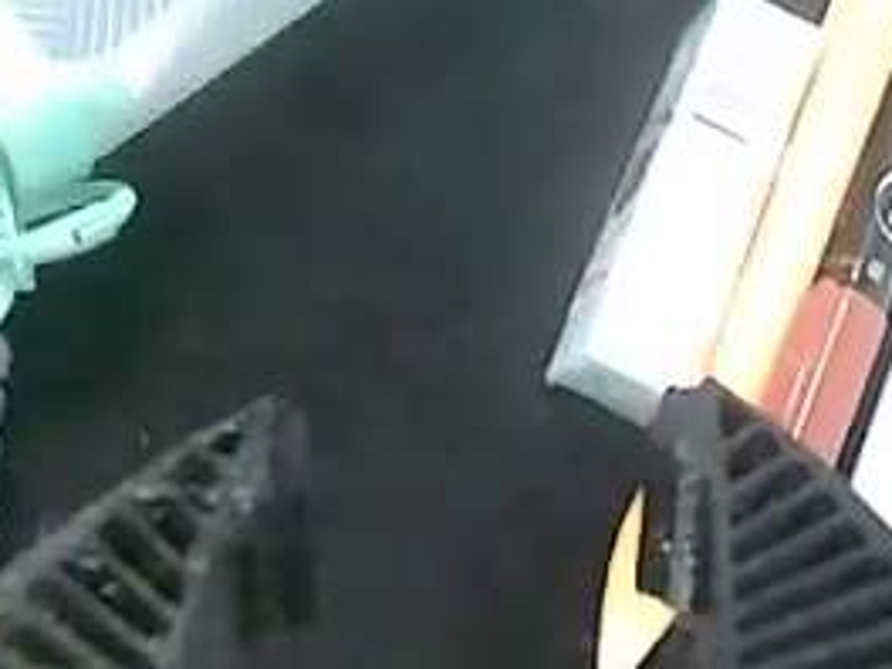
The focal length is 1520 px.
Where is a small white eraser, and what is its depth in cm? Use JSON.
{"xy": [684, 201], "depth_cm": 19.4}
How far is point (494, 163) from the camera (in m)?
0.205
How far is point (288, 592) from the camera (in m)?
0.130
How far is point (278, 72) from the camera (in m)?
0.201
